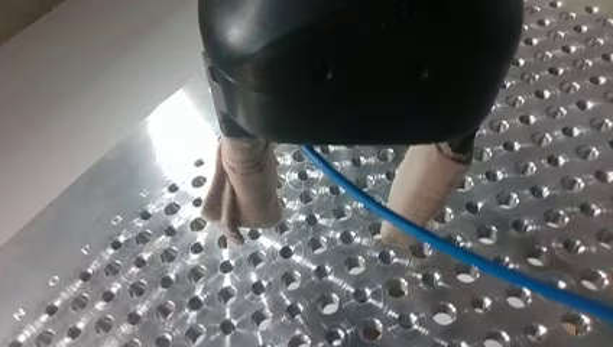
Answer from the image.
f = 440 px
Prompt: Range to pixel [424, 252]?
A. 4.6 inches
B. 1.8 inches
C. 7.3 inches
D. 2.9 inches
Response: C

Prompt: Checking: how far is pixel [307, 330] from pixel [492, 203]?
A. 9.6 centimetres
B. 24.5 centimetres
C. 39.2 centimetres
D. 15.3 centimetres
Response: A

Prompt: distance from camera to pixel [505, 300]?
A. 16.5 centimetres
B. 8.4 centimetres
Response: A

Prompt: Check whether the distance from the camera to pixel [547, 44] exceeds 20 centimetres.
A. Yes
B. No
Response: A

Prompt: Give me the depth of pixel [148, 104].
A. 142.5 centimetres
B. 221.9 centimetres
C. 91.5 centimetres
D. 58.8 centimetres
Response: A

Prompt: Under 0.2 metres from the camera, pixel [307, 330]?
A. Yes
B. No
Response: A

